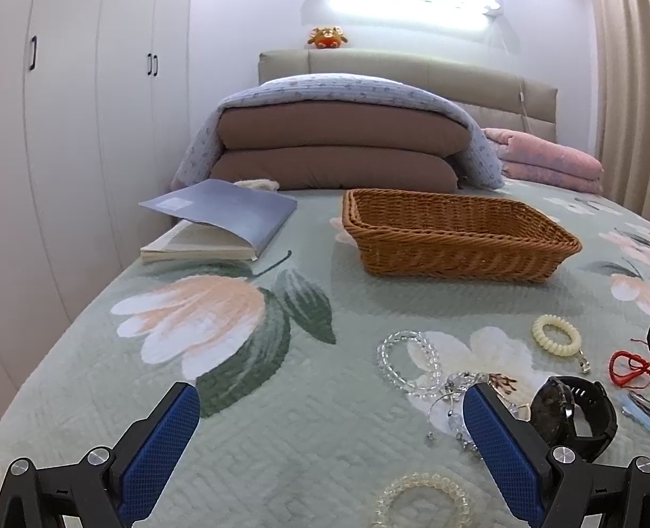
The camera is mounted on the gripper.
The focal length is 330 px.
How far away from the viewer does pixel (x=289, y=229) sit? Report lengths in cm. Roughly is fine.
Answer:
50 centimetres
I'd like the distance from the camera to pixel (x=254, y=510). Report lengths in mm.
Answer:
125 millimetres
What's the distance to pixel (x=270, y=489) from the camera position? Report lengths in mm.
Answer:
137 millimetres
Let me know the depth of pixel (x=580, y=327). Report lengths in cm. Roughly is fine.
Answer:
25 centimetres
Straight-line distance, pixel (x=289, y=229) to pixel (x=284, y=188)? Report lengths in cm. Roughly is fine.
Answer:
29 centimetres
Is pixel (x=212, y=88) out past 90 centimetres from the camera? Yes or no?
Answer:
Yes
